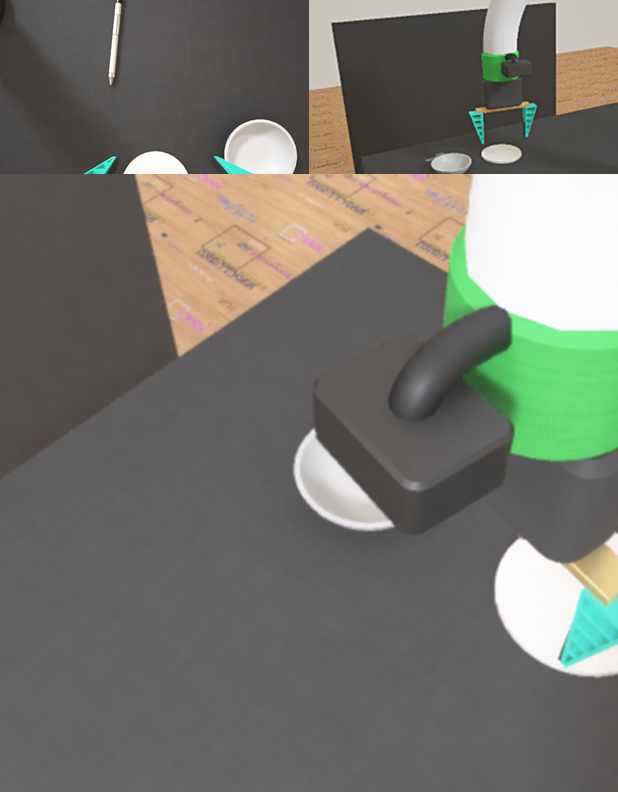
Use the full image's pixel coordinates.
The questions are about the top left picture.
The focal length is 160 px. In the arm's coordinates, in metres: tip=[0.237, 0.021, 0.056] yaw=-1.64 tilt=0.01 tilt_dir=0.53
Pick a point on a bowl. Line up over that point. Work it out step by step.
Bowl: at (261, 148)
Spot straight below the gripper: (161, 139)
Error right in the image ≈ 0.129 m
Error up in the image ≈ -0.010 m
Image right, in the arm's axes = (cos(yaw), sin(yaw)) = (cos(-1.64), sin(-1.64)) = (-0.069, -0.998)
Image up, in the arm's axes = (-sin(yaw), cos(yaw)) = (0.998, -0.069)
Move = error right × image right + error up × image up = 0.129 × (-0.069, -0.998) + (-0.010) × (0.998, -0.069) = (-0.019, -0.128) m
New position = tip + move = (0.237, 0.021) + (-0.019, -0.128) = (0.218, -0.107) m
Distance to move = √((-0.019)² + (-0.128)²) = 0.129 m
Lined up to begin with (within 0.02 m)? 0.129 ≥ 0.02, so no
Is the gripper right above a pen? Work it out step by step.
Pen: at (114, 41)
Spot straight below the gripper: (161, 139)
Error right in the image ≈ -0.061 m
Error up in the image ≈ 0.129 m
Image right, in the arm's axes = (cos(yaw), sin(yaw)) = (cos(-1.64), sin(-1.64)) = (-0.069, -0.998)
Image up, in the arm's axes = (-sin(yaw), cos(yaw)) = (0.998, -0.069)
Move = error right × image right + error up × image up = -0.061 × (-0.069, -0.998) + 0.129 × (0.998, -0.069) = (0.133, 0.052) m
New position = tip + move = (0.237, 0.021) + (0.133, 0.052) = (0.370, 0.073) m
Distance to move = √(0.133² + 0.052²) = 0.143 m
Lined up (within 0.02 m)? 0.143 ≥ 0.02, so no
